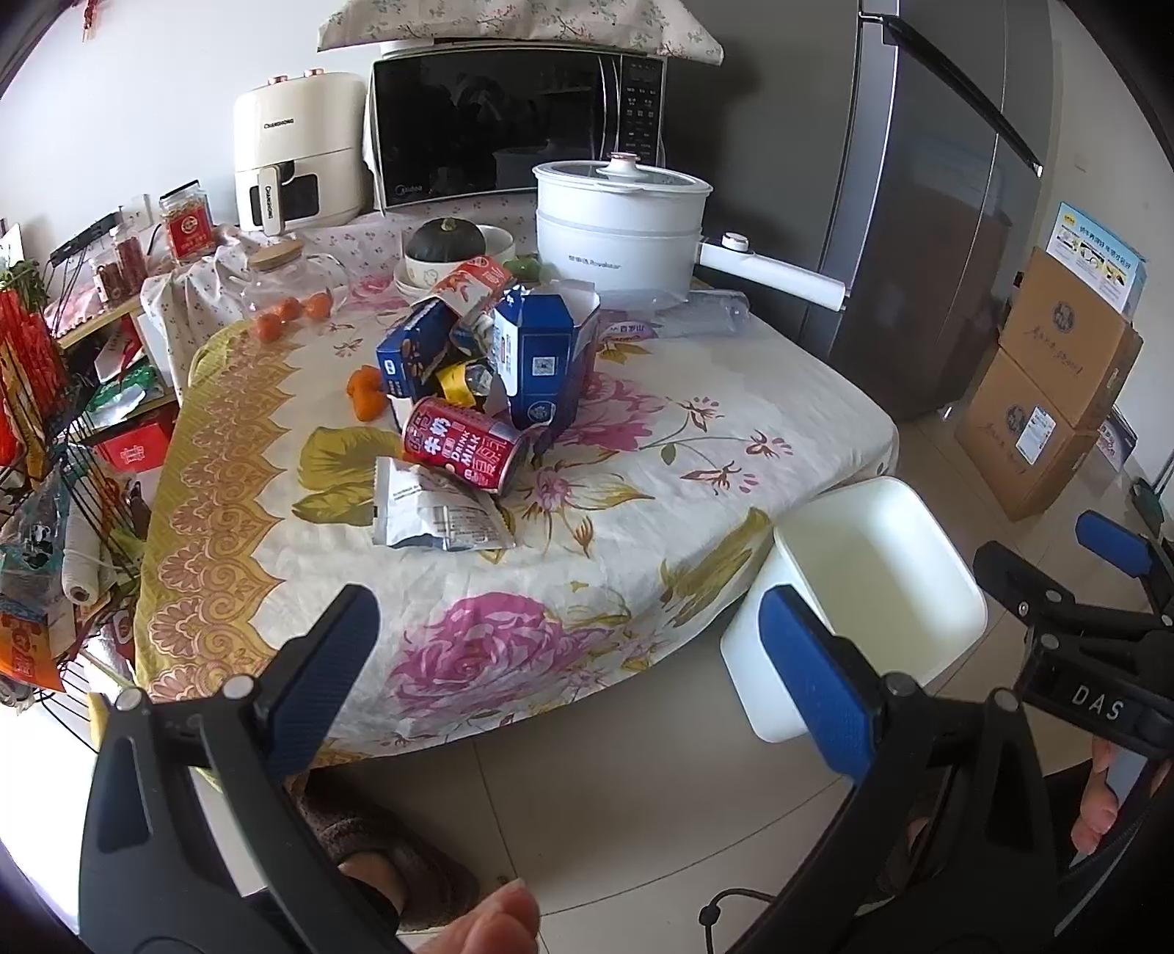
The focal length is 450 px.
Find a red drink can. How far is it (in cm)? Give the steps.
Position in the image: (464, 442)
Edge pixels: (451, 472), (477, 410)
Size in pixels = √((477 - 451)² + (472 - 410)²) = 67 px
Physical size ≈ 4.9 cm
Depth = focal length × physical size / size in pixels = 450 × 4.9 / 67 = 32.9 cm
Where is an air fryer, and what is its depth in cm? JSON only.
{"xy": [298, 155], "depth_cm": 49.2}
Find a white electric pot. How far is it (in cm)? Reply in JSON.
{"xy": [621, 221], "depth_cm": 45.6}
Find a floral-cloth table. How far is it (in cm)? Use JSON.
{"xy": [661, 470], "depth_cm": 36.1}
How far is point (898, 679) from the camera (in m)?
0.063
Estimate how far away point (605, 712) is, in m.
0.498
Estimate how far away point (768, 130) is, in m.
0.551
